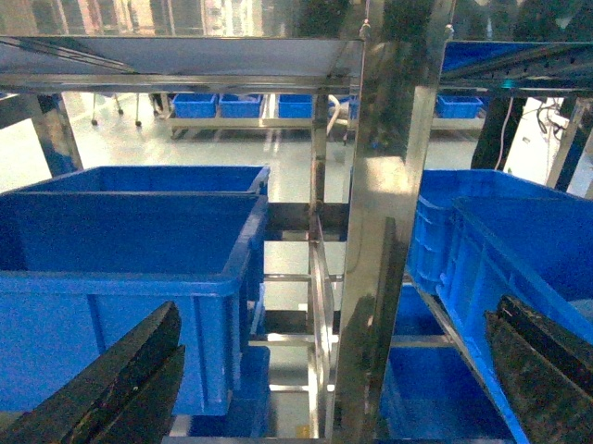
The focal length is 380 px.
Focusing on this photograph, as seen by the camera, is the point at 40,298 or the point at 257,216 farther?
the point at 257,216

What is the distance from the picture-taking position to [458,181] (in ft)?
3.38

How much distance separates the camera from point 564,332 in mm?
80

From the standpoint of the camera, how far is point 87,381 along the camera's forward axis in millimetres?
70

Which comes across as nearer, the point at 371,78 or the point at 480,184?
the point at 371,78

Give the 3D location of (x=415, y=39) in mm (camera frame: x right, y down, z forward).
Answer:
(48, -84, 163)

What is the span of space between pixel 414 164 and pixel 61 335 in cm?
36.5

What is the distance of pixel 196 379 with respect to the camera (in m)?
0.39

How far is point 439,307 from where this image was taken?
0.68m

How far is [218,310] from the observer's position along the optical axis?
0.36 m

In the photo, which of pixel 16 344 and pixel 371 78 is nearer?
pixel 371 78

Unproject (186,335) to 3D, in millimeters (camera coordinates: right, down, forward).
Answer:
(-115, 102, 363)

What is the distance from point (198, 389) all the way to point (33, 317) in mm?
173

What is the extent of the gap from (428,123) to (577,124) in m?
0.97

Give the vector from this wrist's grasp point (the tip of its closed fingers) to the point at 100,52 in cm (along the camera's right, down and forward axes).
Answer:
(-15.5, -15.1, 16.5)

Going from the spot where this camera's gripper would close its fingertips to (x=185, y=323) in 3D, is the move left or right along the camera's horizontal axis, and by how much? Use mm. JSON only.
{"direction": "left", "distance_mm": 123}

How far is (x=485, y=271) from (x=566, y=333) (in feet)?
1.38

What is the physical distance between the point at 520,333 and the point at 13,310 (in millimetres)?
422

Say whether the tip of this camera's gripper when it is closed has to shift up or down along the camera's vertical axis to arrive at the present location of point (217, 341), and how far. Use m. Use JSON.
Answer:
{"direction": "down", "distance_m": 0.088}

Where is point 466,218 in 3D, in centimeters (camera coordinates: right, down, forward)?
(22.3, -1.7, 51.5)

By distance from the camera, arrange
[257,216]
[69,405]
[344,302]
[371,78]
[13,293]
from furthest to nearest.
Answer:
[257,216]
[13,293]
[344,302]
[371,78]
[69,405]

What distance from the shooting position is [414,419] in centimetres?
86.2

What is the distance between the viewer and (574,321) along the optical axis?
30.2 cm

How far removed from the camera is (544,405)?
0.08 metres

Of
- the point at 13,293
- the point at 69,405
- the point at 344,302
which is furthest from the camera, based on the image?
the point at 13,293

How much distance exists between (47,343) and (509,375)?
0.42 m

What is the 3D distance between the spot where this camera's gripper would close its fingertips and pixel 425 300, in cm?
68.3
